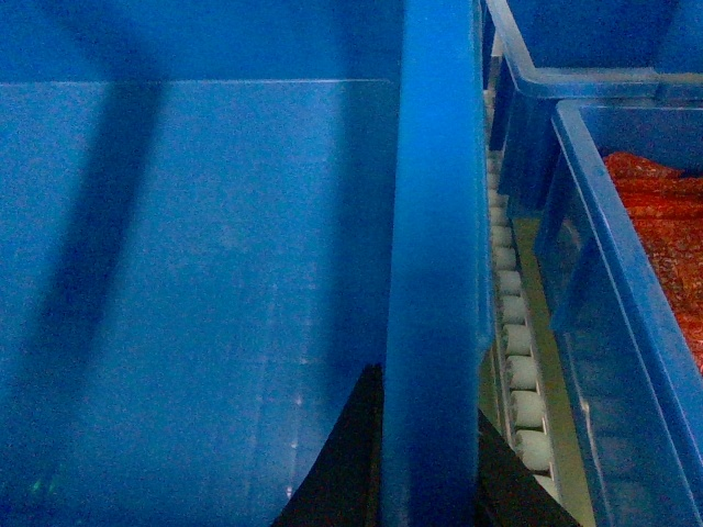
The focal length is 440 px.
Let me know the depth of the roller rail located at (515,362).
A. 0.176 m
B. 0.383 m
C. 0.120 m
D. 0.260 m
B
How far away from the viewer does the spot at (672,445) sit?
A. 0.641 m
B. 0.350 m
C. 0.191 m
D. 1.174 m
C
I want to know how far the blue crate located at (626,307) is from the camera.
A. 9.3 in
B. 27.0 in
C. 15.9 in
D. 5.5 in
A
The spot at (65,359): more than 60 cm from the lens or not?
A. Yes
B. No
B
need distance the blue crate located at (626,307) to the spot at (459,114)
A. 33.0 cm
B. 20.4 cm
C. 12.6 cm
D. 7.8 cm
B
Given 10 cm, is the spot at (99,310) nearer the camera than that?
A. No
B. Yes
A
